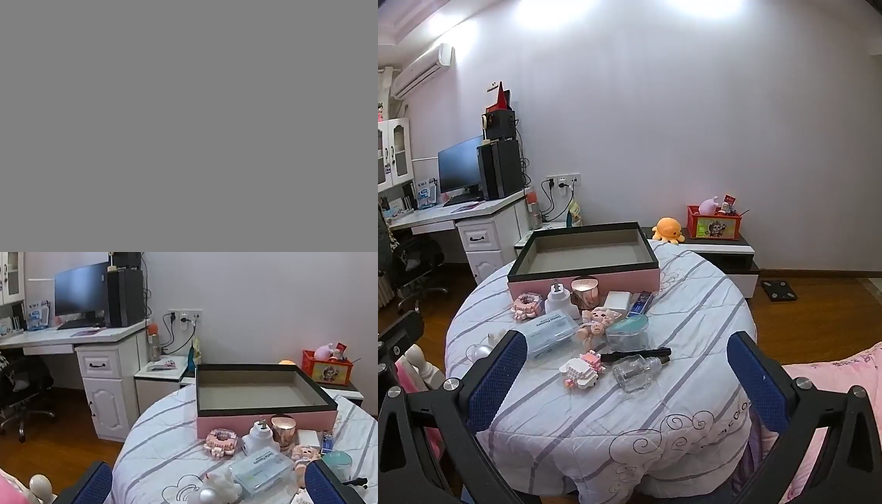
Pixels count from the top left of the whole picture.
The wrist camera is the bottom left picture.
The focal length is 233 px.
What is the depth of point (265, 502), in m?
0.287
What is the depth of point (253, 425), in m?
0.416
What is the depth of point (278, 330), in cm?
154.2
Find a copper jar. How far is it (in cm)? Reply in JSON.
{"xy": [284, 429], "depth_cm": 37.3}
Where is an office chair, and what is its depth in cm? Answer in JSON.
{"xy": [19, 387], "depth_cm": 132.9}
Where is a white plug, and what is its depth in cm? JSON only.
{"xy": [258, 438], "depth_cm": 36.5}
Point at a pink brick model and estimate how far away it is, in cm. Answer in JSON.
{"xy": [220, 442], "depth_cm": 37.7}
